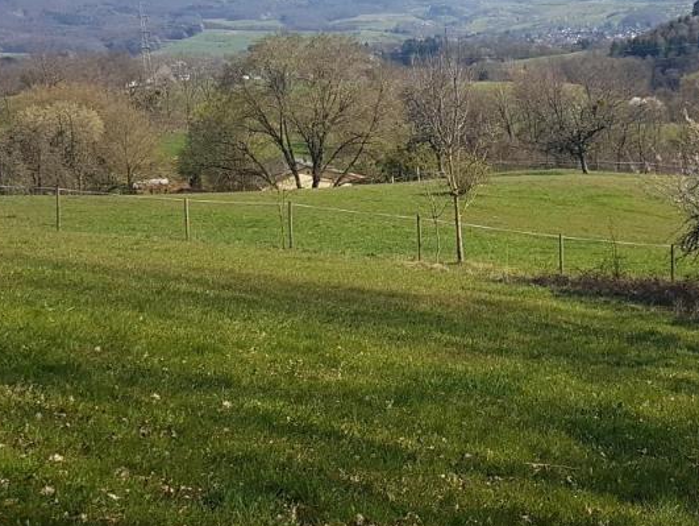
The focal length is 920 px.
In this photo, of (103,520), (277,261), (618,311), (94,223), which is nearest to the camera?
(103,520)

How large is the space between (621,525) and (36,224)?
3654cm

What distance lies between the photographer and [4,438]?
7724 mm

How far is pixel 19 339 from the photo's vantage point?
11.0 meters

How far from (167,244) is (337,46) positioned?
46.1 m

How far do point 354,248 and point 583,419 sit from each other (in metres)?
29.7

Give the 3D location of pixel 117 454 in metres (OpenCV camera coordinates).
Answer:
(-1.76, 1.45, 7.68)

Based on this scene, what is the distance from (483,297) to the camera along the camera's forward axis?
2228cm

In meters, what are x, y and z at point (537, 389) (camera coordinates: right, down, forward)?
(2.35, 1.55, 11.38)

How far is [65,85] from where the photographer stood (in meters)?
80.5

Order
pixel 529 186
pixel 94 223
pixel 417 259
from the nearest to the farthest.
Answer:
1. pixel 417 259
2. pixel 94 223
3. pixel 529 186

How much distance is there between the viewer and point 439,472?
25.9ft

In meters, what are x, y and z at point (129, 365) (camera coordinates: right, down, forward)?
(-2.34, 1.08, 10.62)

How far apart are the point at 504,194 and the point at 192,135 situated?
2554 centimetres

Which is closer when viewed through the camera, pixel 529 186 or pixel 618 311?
pixel 618 311

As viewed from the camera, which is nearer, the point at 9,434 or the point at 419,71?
the point at 9,434

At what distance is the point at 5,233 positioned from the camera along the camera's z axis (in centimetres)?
3154

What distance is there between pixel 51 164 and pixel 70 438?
65.5m

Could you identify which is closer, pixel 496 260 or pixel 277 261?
pixel 277 261

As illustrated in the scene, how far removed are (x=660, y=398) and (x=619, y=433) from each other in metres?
2.04

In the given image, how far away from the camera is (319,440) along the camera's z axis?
8563mm

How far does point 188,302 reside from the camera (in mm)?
16006

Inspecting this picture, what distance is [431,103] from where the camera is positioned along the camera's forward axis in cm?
5134
